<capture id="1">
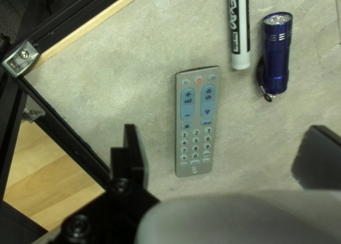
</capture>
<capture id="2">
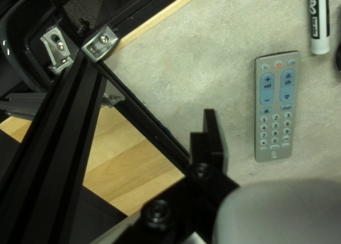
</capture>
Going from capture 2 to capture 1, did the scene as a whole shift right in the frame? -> No
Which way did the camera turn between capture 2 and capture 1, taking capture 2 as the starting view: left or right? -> Right
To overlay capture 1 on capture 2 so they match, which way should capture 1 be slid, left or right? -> Right
